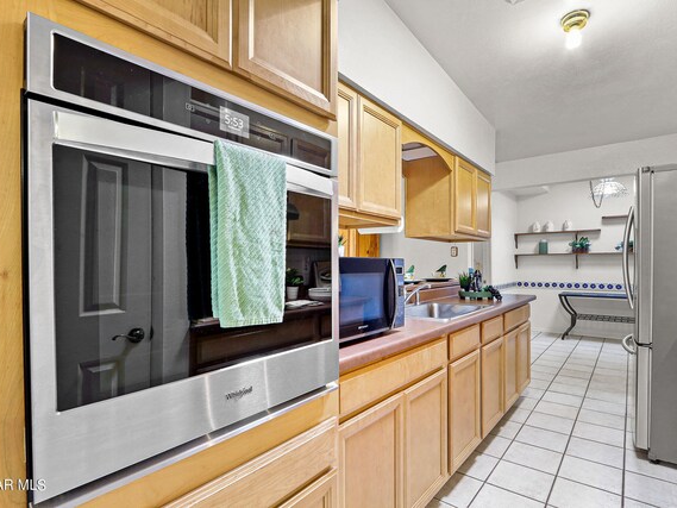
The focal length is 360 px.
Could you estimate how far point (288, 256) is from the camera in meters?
0.92

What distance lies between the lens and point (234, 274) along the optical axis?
29.3 inches

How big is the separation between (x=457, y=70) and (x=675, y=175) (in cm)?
145

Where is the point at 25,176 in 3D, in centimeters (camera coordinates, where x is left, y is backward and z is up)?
(46, -54, 11)

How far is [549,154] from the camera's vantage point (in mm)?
3949

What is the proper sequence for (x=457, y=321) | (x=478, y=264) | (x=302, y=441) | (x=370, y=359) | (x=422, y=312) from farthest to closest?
(x=478, y=264)
(x=422, y=312)
(x=457, y=321)
(x=370, y=359)
(x=302, y=441)

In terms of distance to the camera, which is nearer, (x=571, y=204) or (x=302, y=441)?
(x=302, y=441)

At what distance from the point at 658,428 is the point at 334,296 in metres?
2.35

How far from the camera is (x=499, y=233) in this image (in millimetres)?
5621

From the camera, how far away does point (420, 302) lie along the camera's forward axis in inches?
110

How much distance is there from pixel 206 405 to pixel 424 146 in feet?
7.06

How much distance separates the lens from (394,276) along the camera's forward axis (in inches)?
61.7

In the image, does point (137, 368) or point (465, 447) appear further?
point (465, 447)

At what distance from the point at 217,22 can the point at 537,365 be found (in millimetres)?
4566

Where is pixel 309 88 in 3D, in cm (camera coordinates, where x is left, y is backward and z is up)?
(8, -102, 47)

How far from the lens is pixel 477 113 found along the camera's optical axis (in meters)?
3.06

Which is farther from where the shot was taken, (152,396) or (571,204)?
(571,204)

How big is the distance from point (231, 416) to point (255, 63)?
812 mm

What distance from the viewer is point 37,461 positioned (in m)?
0.53

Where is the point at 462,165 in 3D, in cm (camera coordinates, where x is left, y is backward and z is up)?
(-98, -281, 69)

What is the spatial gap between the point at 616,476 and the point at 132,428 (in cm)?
253

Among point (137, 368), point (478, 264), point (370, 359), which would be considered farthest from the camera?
point (478, 264)

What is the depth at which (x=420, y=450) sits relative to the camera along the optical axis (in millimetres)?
1553
